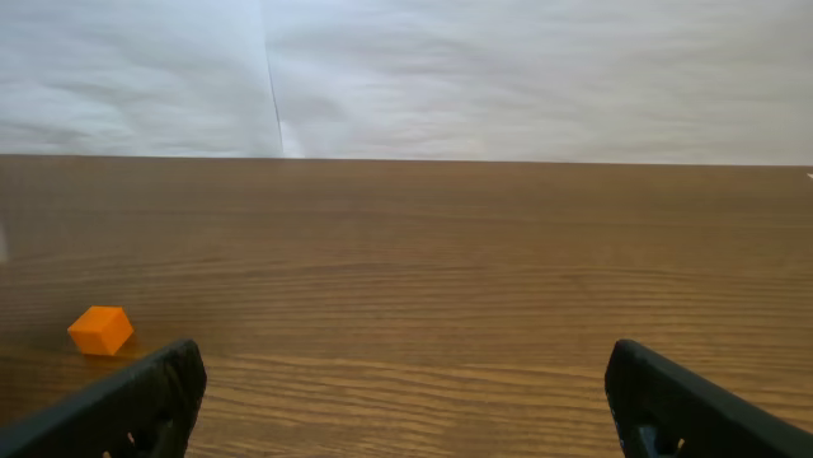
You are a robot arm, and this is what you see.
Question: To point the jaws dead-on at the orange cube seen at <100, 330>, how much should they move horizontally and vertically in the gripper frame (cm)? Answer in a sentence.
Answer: To line the gripper up with the orange cube seen at <100, 330> in its own frame, it should move 23.3 cm to the left and 13.9 cm down.

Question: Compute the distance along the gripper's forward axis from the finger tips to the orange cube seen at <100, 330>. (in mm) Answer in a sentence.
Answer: To be level with the orange cube seen at <100, 330>, the gripper must still advance 163 mm.

